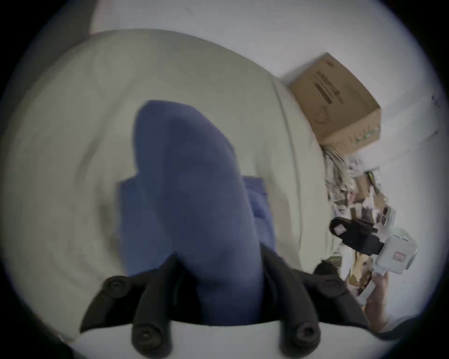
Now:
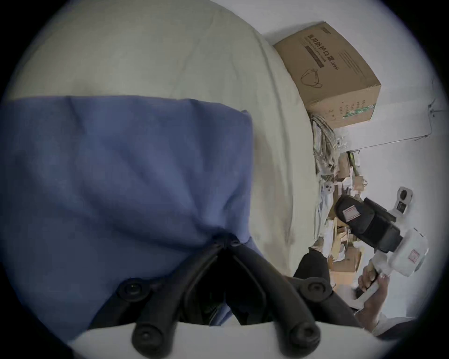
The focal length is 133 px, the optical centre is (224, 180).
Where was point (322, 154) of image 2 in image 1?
[335, 183]
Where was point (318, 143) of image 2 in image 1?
[331, 174]
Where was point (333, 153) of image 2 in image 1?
[344, 180]
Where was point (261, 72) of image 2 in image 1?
[280, 133]
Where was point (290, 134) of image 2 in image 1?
[301, 176]
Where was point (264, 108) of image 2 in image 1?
[282, 165]
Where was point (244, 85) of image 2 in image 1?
[270, 153]
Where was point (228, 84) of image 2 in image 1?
[261, 157]
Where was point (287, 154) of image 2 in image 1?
[298, 192]
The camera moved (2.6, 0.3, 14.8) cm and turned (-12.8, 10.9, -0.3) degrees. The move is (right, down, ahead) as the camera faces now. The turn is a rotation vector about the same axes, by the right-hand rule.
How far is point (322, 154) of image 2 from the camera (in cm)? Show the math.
Same point in image 1: (335, 183)
Lens distortion: too large to triangulate
Depth by eye ≈ 51.3 cm
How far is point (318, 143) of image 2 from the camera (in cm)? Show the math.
Same point in image 1: (331, 174)
Lens distortion: too large to triangulate
Depth by eye ≈ 50.3 cm
